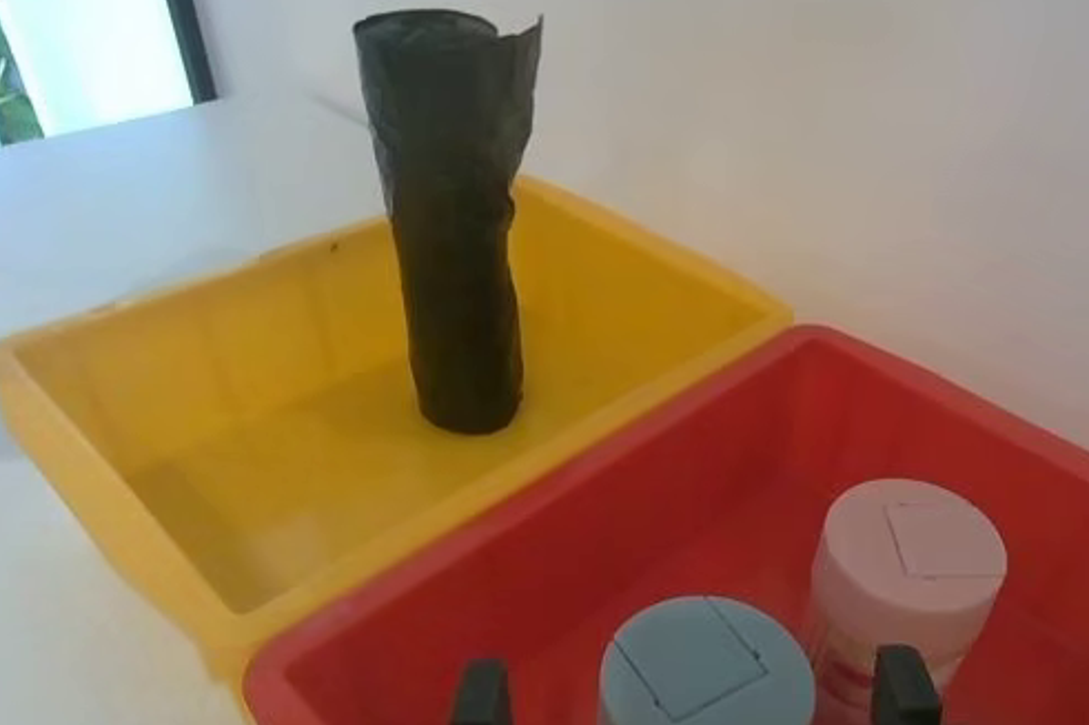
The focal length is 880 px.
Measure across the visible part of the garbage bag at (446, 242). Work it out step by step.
Physical size ~ 16.2 cm
Edge pixels: (446, 12), (446, 429)
Apparent size = 429 - 12 = 417 px
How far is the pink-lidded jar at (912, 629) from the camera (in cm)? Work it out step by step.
Physical size ~ 4.3 cm
Edge pixels: (813, 597), (967, 648)
Apparent size = sqrt((967 - 813)**2 + (648 - 597)**2) = 162 px
Distance from the camera = focal length * physical size / apparent size = 880 * 4.3 / 162 = 23.4 cm
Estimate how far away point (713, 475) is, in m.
0.330
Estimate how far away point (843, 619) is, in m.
0.238
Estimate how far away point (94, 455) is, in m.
0.269
